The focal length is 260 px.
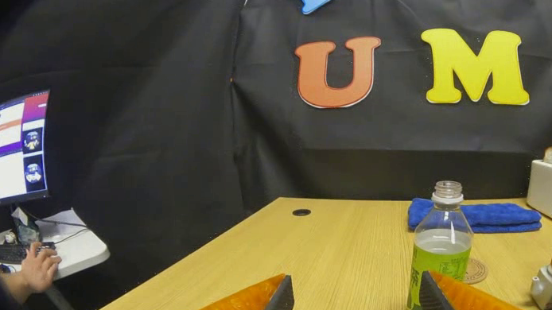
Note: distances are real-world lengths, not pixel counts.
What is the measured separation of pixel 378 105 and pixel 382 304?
1.993 ft

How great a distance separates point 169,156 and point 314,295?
637 mm

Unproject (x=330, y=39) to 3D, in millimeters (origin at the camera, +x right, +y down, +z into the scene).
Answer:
(156, -450, 773)

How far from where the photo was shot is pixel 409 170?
2.135ft

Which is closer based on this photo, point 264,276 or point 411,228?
point 264,276

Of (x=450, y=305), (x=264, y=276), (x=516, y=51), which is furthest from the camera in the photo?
(x=516, y=51)

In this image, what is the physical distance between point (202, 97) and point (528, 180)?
110.8 centimetres

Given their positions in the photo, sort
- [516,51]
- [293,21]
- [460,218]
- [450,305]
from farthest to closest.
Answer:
1. [293,21]
2. [516,51]
3. [460,218]
4. [450,305]

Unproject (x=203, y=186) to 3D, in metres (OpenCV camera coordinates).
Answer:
(-0.249, 0.112, 0.829)

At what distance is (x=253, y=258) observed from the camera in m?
0.435

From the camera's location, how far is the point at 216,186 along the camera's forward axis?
33.84 inches

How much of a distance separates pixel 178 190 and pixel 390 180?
0.657m

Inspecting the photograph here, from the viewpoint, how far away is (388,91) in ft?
2.208

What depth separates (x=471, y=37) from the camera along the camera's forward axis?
20.87 inches

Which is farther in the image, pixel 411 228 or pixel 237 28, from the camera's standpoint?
pixel 237 28

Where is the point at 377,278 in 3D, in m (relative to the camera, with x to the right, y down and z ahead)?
(0.143, 0.215, 0.321)

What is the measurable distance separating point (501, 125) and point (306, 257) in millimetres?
665

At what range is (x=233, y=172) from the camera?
0.907 meters

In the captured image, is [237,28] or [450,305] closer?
[450,305]

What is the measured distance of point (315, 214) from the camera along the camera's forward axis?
25.74 inches

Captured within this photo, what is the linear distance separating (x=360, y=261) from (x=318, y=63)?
26.93 inches

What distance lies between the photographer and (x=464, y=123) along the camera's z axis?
1.841ft

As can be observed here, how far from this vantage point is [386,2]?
0.674 m
